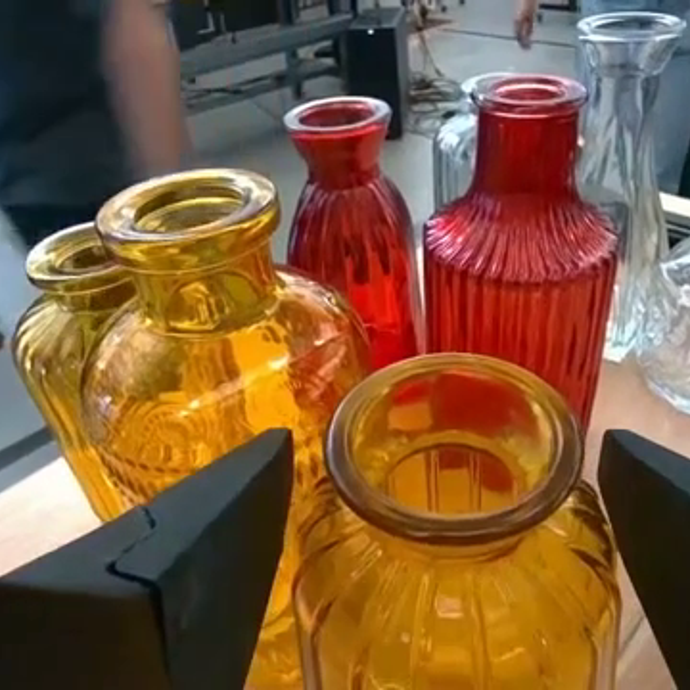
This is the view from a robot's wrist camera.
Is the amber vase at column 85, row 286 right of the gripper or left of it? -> Left
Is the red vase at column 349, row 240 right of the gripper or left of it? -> Left
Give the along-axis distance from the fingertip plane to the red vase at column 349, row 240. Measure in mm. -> 124mm
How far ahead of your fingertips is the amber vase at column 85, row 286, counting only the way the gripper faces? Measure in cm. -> 6.3cm
